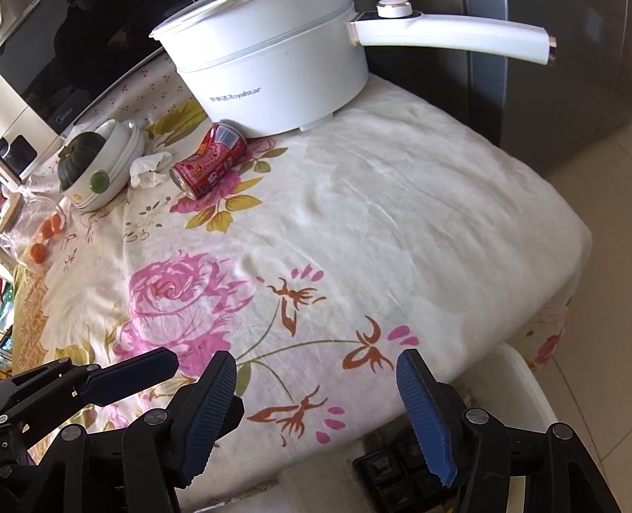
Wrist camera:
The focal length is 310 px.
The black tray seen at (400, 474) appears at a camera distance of 13 in.
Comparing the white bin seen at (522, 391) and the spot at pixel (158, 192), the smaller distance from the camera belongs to the white bin seen at (522, 391).
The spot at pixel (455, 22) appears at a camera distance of 8 in.
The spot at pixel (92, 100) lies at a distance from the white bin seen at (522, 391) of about 28 in.
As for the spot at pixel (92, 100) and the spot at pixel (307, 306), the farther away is the spot at pixel (92, 100).
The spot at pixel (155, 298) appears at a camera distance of 11 in.
